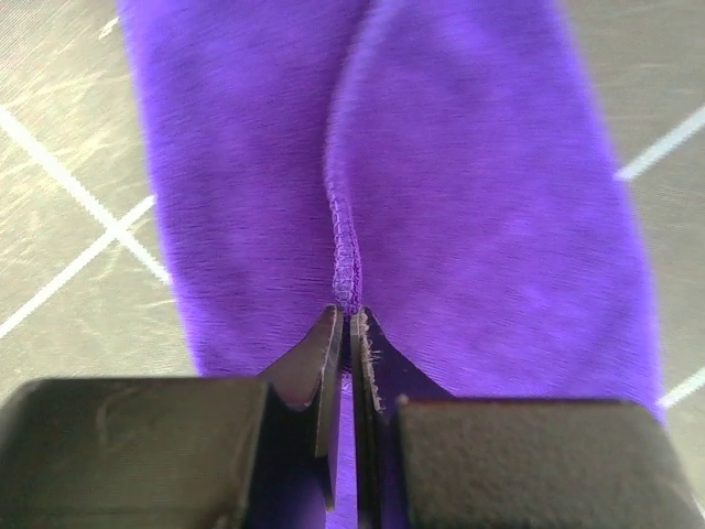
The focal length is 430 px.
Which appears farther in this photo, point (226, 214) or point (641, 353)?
point (641, 353)

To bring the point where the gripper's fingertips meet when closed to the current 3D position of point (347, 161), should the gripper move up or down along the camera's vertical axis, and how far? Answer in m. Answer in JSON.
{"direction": "up", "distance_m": 0.052}

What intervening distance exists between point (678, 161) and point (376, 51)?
0.12m

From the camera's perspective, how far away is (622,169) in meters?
0.16

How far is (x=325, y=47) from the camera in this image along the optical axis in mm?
135

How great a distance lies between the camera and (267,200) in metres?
0.15

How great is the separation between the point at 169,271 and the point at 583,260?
15.1 cm

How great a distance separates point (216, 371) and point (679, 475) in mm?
153

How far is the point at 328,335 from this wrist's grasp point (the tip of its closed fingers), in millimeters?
39

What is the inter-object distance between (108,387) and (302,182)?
0.12 metres

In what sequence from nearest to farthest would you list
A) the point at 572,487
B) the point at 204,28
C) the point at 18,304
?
the point at 572,487 < the point at 204,28 < the point at 18,304

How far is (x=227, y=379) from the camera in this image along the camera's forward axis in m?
0.04

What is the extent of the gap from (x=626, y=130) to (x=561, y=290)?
0.206 feet

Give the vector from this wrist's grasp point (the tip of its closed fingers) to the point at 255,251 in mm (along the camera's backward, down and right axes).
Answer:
(-1, -22, -32)

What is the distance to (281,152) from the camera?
0.14m

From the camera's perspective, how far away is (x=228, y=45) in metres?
0.13

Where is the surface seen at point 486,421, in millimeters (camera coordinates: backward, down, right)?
(-33, 12, 10)

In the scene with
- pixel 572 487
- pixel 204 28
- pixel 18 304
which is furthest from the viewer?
pixel 18 304

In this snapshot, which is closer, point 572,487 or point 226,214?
point 572,487

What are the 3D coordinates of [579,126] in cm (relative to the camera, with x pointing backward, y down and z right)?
(-14.9, -4.8, 7.8)

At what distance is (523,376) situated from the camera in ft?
0.56

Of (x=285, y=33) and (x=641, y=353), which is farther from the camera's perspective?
(x=641, y=353)

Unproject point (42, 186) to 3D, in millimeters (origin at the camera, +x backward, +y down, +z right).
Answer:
(-143, -26, -105)

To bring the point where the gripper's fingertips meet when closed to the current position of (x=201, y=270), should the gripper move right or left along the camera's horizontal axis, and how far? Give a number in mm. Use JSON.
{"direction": "left", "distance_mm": 51}

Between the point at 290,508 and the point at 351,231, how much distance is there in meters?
0.10

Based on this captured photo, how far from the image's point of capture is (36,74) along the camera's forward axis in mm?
134

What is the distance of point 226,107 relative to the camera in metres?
0.14
